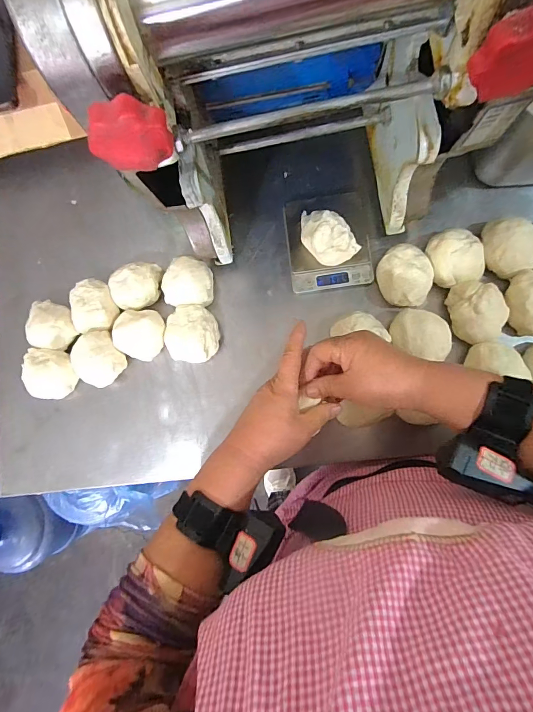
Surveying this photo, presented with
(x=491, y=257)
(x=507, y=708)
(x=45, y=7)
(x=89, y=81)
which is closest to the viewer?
(x=507, y=708)

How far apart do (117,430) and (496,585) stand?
460 mm

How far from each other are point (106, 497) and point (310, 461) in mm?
515

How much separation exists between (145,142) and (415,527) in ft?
0.918

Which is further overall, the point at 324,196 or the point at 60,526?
the point at 60,526

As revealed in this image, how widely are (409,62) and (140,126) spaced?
26.7 centimetres

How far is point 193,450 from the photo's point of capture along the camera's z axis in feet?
1.613

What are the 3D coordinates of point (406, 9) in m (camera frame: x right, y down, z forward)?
(0.091, -0.225, 0.244)

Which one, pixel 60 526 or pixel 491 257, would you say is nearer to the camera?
pixel 491 257

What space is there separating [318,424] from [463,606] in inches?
7.85

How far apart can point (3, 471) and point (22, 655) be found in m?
1.281

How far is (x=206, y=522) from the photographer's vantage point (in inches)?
13.07

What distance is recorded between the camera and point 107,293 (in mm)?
512

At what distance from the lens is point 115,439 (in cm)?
52.0

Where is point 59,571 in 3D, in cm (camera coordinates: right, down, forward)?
(-73.1, 76.1, 134.0)

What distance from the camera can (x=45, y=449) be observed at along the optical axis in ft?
1.709

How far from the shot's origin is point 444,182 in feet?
1.631

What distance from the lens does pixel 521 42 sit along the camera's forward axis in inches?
7.00

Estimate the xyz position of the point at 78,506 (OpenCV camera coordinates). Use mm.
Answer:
(-447, 356, 899)

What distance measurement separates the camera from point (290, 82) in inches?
15.04

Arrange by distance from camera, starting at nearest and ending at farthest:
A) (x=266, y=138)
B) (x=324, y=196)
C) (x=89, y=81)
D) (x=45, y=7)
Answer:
1. (x=45, y=7)
2. (x=89, y=81)
3. (x=266, y=138)
4. (x=324, y=196)

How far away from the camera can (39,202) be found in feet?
1.858

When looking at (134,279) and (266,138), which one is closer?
(266,138)
